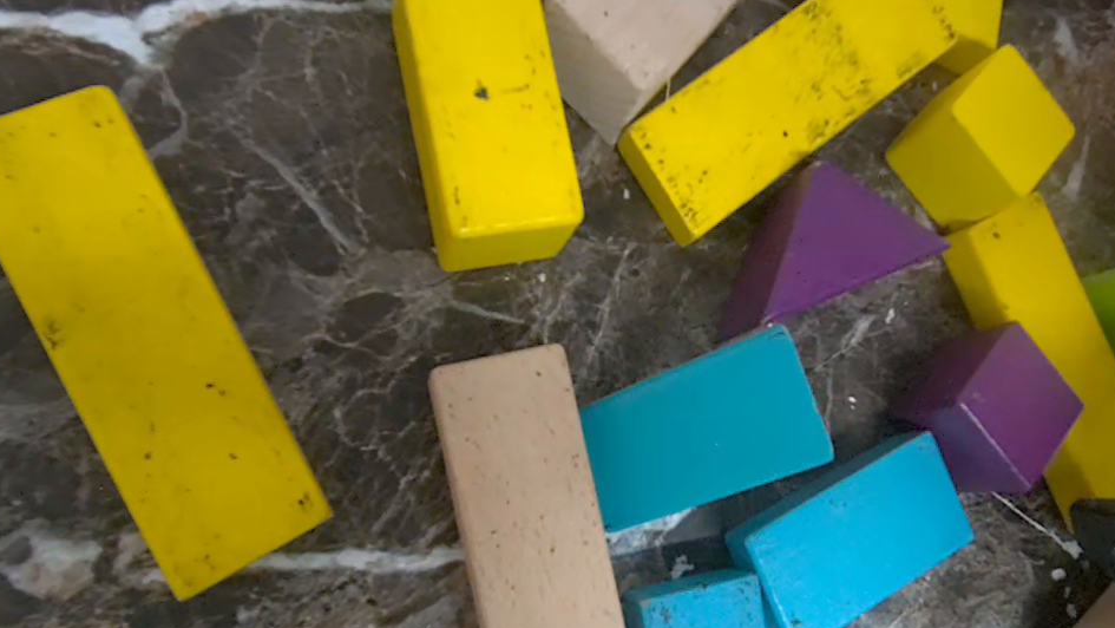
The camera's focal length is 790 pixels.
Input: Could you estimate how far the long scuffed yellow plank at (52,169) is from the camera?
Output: 148 mm
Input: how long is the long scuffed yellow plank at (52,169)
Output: 89 mm
